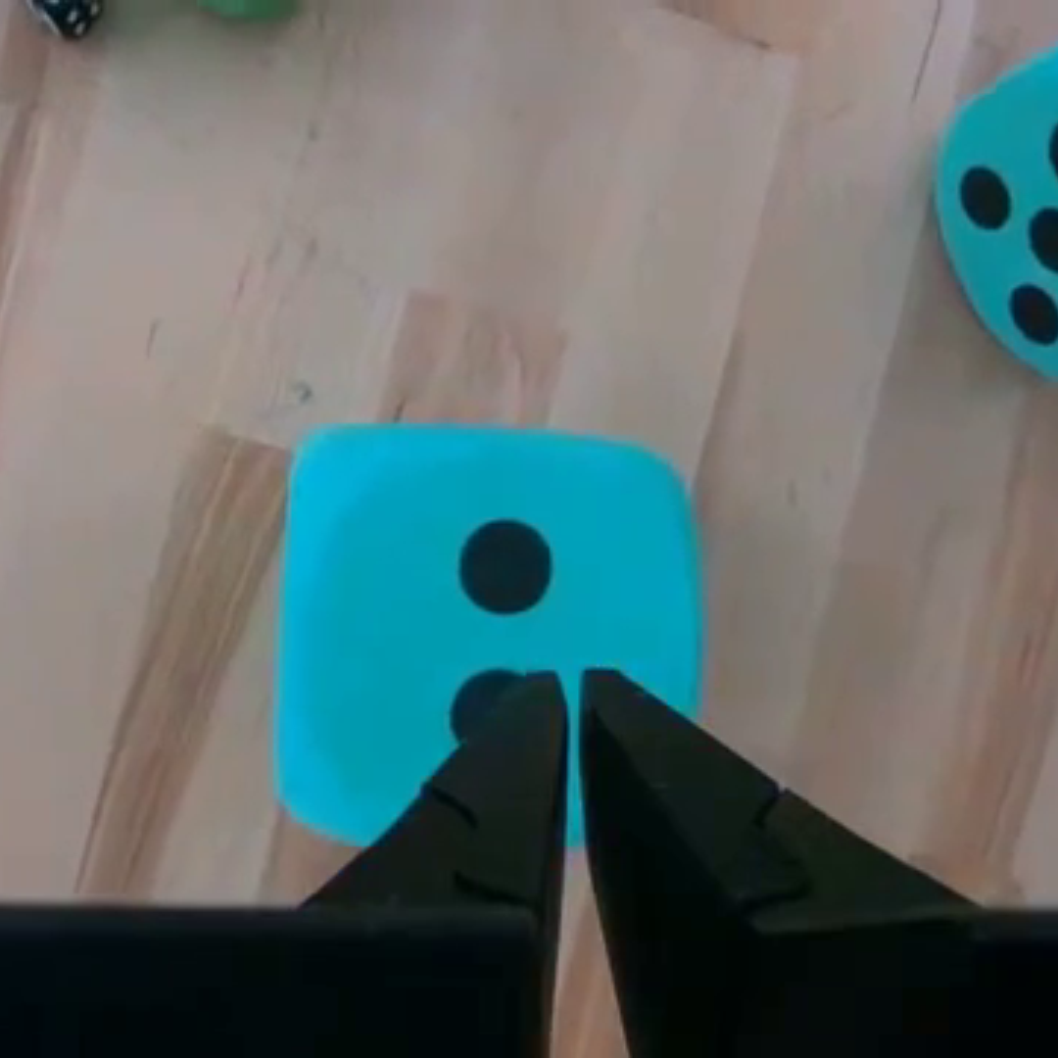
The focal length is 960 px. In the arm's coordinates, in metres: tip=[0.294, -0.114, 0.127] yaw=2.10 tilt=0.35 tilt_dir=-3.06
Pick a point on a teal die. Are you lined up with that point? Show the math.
Teal die: at (489, 553)
Spot straight below the gripper: (492, 630)
Error right in the image ~ -0.001 m
Error up in the image ~ 0.014 m
Image right, in the arm's axes = (cos(yaw), sin(yaw)) = (cos(2.10), sin(2.10)) = (-0.505, 0.863)
Image up, in the arm's axes = (-sin(yaw), cos(yaw)) = (-0.863, -0.505)
Move = error right * image right + error up * image up = -0.001 * (-0.505, 0.863) + 0.014 * (-0.863, -0.505) = (-0.012, -0.008) m
Goal = tip + move = (0.294, -0.114) + (-0.012, -0.008) = (0.282, -0.122) m
Distance to move = sqrt((-0.012)**2 + (-0.008)**2) = 0.014 m
Lined up (within 0.02 m)? 0.014 < 0.02, so yes
